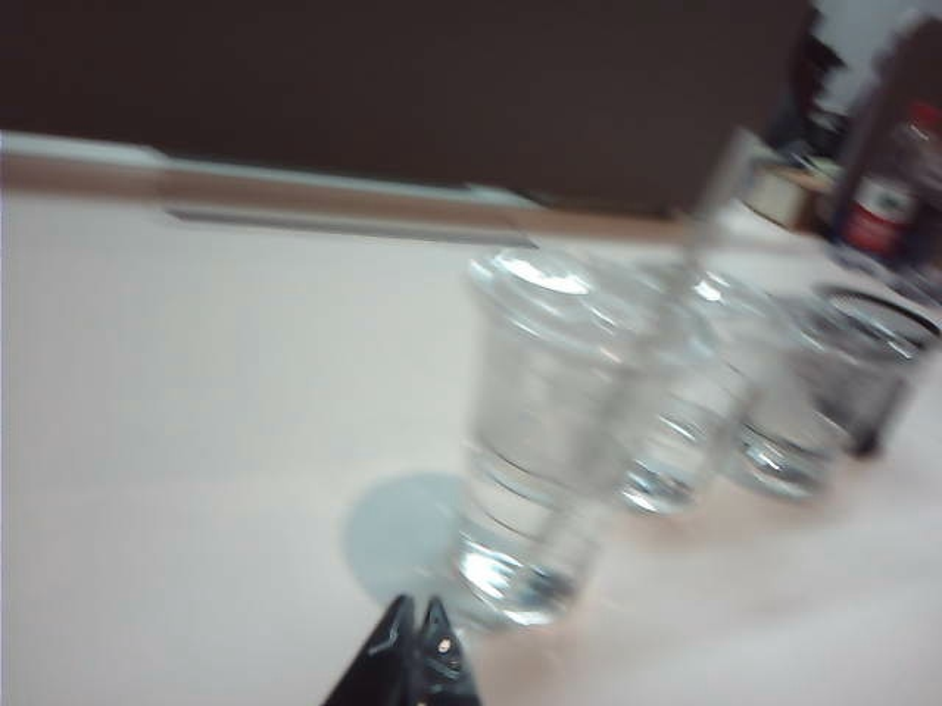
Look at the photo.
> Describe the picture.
A blurry view shows a row of clear cups on a white surface, with a dark gripper tip at the bottom and a bottle with a red cap in the background.
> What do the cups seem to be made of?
They seem to be made of clear glass or plastic.
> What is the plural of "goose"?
Geese
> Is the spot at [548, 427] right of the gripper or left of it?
right
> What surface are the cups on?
A white tabletop
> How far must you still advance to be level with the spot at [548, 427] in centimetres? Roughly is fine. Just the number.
15
